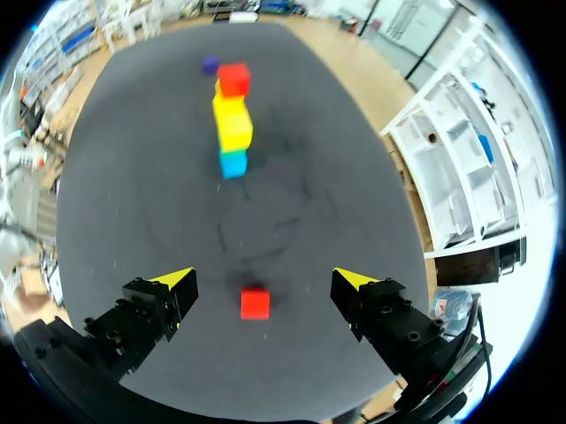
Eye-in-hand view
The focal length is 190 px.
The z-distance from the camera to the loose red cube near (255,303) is 18.4 cm.
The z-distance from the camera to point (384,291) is 6.6 cm.
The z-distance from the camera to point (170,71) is 30.4 cm.
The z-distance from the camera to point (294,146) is 28.4 cm.
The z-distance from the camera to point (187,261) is 21.1 cm.
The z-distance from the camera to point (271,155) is 27.2 cm.
